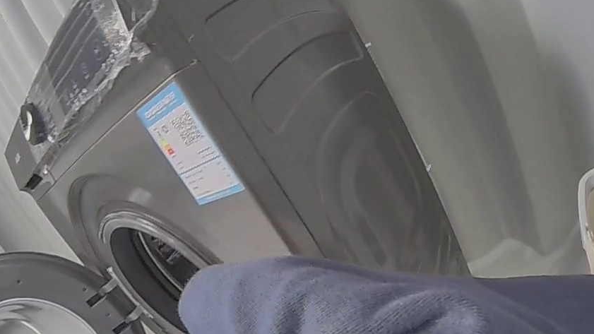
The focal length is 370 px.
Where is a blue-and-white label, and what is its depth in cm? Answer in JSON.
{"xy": [169, 118], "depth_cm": 31.1}
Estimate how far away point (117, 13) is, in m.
0.264
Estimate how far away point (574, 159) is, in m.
0.677
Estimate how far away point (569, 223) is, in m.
0.718
